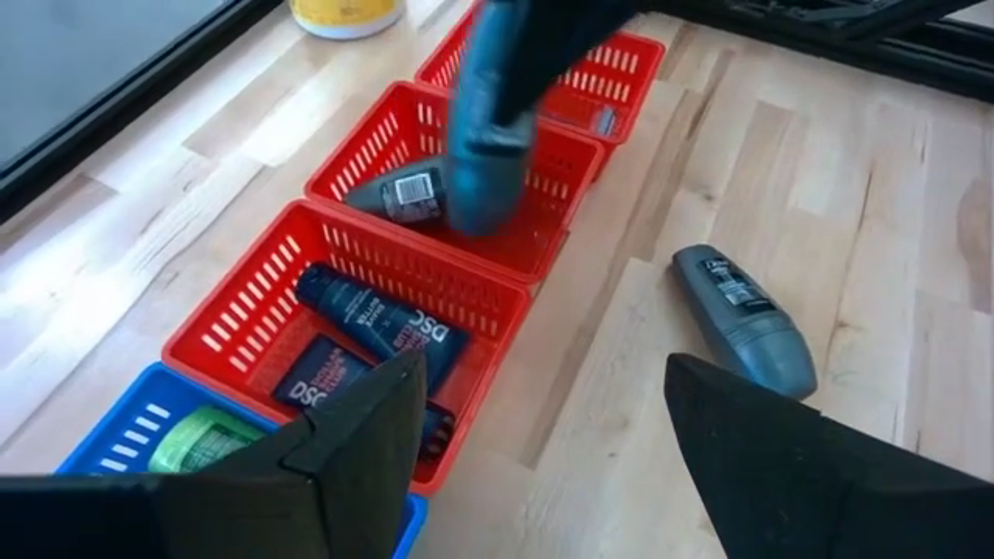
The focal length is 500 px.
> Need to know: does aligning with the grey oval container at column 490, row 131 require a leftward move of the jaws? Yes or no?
yes
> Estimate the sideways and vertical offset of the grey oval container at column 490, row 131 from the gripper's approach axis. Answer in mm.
left by 16 mm / up by 43 mm
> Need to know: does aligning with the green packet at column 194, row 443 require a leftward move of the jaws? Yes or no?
yes
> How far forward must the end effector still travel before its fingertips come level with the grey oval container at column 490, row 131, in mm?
146 mm
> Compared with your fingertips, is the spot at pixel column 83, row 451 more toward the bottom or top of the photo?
bottom
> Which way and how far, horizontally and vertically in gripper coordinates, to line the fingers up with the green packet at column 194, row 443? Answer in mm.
left by 150 mm / down by 90 mm
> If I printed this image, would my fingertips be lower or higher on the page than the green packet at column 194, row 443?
higher
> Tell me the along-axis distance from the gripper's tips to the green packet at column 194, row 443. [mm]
91 mm
